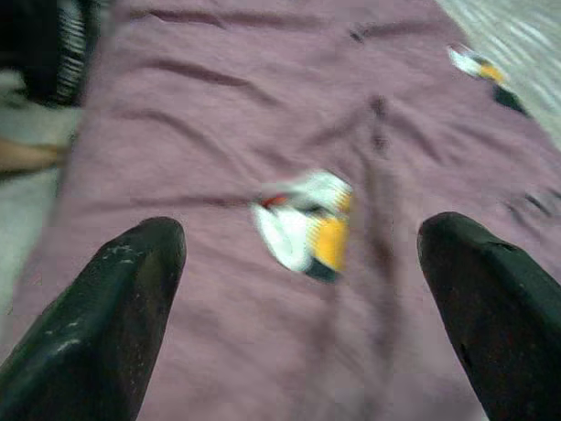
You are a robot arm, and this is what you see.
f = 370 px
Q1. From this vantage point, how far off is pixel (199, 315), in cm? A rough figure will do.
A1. 19

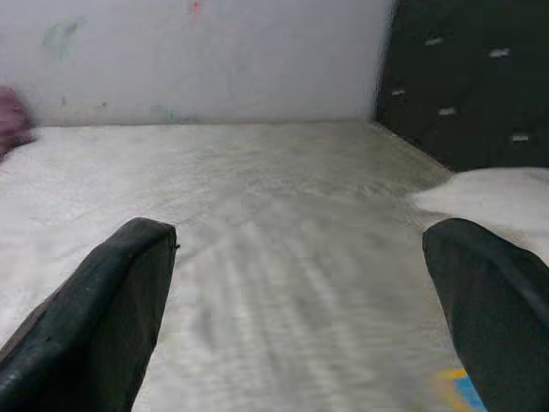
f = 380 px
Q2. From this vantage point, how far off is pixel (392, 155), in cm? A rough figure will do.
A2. 124

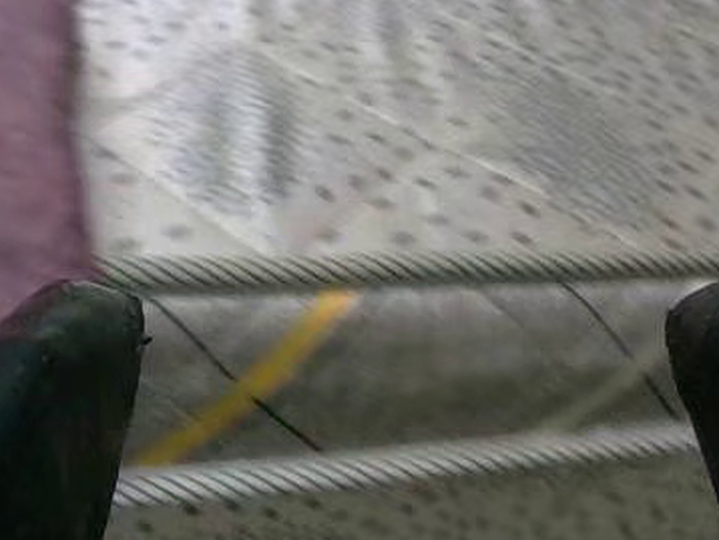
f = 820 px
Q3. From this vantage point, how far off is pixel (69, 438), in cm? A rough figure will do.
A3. 8

